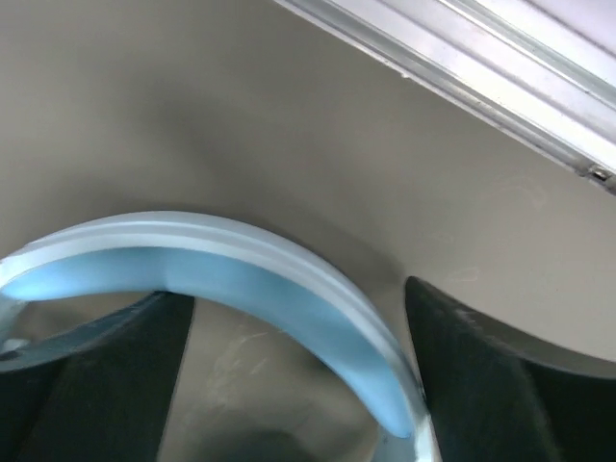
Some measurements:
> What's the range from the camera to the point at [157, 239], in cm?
It's roughly 10.6 cm from the lens.
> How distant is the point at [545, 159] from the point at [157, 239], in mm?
Best guess: 140 mm.
